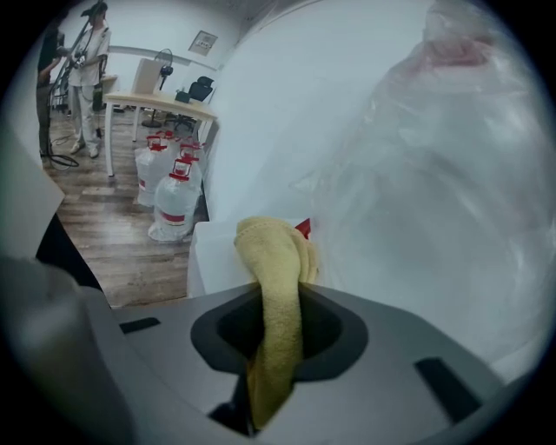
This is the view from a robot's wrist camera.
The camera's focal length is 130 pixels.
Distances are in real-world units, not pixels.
Distance from the spot at pixel (320, 143) to the spot at pixel (199, 264)?

I'd say 40.5 cm.

How far back from the lens is the spot at pixel (182, 119)?

The depth is 207.0 cm.

What's the depth of the spot at pixel (349, 136) in this frame?

That's 28.5 cm.

ok so the spot at pixel (280, 160) and the spot at pixel (199, 264), which one is further away from the camera in this shot

The spot at pixel (280, 160) is deeper.

What's the depth to the spot at pixel (320, 143)?

Looks like 34.5 cm.

How far away from the viewer does the spot at pixel (269, 154) sit?

Maybe 50.4 cm.

How long would a straight line from the spot at pixel (269, 154) to the spot at pixel (287, 292) be?

It's about 52.8 cm.

